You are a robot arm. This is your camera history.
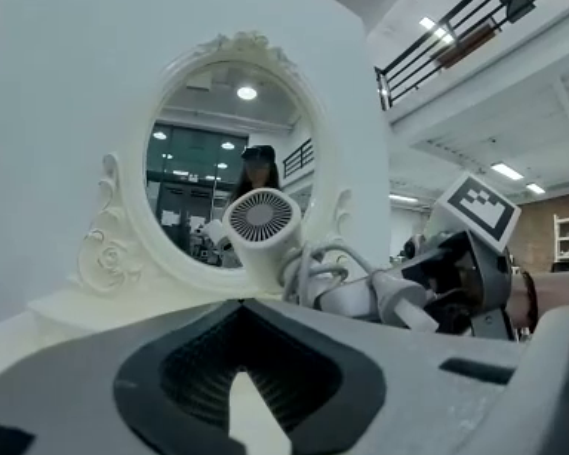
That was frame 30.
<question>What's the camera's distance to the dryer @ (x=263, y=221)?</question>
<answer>Around 179 mm</answer>
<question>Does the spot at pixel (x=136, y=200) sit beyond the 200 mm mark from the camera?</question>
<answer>Yes</answer>
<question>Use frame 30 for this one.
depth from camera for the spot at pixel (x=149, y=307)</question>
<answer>Around 402 mm</answer>
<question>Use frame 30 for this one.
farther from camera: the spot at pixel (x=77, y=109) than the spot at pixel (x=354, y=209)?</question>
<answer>No</answer>
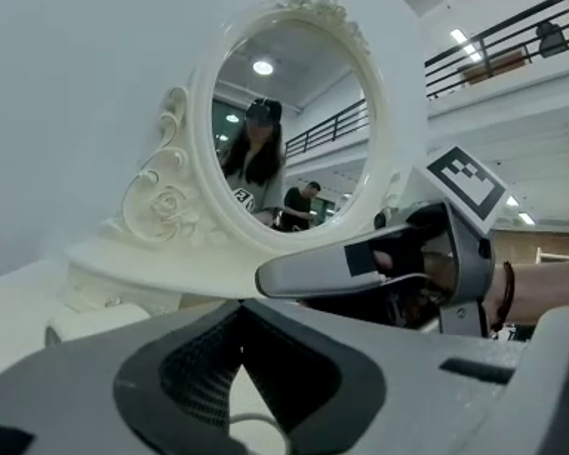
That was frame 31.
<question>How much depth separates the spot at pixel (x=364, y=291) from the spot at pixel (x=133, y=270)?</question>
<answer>Around 131 mm</answer>
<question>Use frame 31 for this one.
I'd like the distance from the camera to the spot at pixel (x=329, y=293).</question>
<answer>Around 133 mm</answer>
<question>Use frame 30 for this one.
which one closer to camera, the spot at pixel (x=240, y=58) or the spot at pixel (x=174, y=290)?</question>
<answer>The spot at pixel (x=174, y=290)</answer>
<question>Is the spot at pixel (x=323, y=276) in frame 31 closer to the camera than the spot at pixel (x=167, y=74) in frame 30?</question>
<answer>Yes</answer>
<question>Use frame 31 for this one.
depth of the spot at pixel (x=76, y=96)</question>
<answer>Around 274 mm</answer>
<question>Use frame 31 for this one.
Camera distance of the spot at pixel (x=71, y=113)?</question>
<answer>Around 276 mm</answer>
